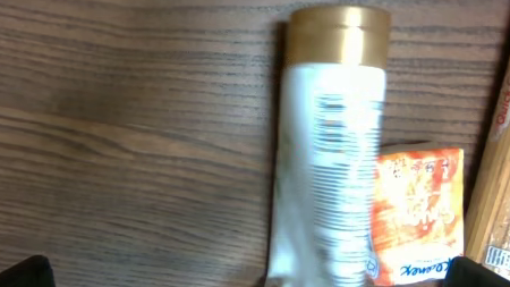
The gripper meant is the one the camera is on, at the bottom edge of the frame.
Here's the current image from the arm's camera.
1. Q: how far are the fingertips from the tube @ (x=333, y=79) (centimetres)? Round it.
11 cm.
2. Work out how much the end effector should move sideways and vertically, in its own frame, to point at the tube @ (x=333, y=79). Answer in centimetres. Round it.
Right by 4 cm and up by 3 cm.
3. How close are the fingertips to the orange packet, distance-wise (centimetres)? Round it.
14 cm.
